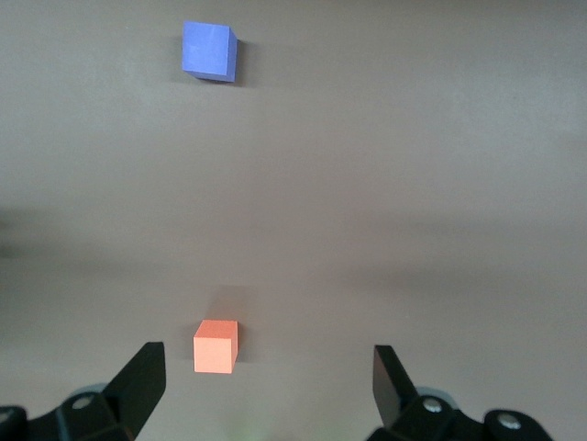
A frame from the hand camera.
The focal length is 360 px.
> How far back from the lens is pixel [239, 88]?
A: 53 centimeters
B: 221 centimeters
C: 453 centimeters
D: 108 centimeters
A: 53 centimeters
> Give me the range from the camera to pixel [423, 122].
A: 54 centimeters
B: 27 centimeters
A: 54 centimeters
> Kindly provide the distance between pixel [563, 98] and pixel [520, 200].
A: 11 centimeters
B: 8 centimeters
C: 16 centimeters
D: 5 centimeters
C: 16 centimeters
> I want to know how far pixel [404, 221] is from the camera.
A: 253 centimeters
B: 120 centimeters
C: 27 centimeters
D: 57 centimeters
D: 57 centimeters
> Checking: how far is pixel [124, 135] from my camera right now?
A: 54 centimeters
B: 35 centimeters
A: 54 centimeters
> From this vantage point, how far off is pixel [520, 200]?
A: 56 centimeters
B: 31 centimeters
A: 56 centimeters
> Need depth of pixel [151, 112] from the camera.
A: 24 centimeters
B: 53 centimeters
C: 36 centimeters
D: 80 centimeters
B: 53 centimeters
